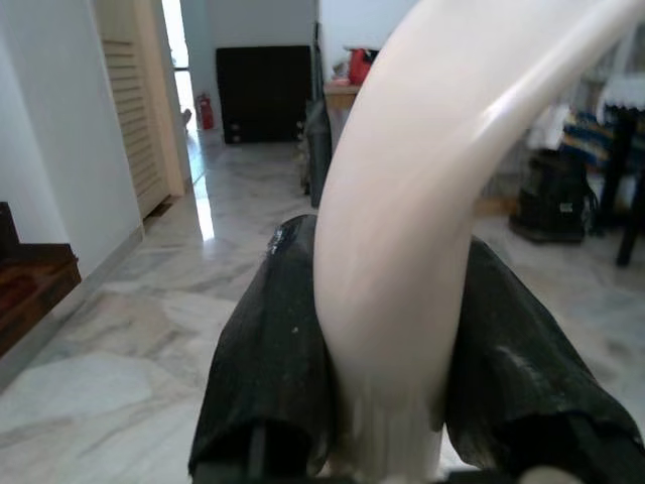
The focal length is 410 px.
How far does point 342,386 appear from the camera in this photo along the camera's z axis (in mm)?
61

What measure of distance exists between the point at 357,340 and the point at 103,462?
110.6 centimetres

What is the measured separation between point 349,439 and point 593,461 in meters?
0.039

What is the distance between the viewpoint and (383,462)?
0.222 ft

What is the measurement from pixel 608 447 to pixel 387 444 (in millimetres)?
36

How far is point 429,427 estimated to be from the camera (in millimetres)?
68

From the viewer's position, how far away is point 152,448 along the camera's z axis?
938 millimetres

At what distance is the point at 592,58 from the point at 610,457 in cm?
6.7

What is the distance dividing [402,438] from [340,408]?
1.2cm

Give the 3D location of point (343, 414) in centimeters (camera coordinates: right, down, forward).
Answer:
(0.3, 2.8, 6.3)

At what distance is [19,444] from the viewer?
0.955 metres

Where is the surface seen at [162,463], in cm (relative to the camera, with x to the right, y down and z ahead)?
(-35.8, 51.2, 90.8)

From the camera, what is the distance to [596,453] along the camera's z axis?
65 mm

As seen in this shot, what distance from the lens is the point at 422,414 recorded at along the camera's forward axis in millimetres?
65

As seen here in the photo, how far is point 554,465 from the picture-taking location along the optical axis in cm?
6.7

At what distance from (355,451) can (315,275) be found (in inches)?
1.21

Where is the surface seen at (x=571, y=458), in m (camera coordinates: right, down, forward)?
(0.040, 0.036, 0.066)

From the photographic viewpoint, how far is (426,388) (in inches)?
2.43
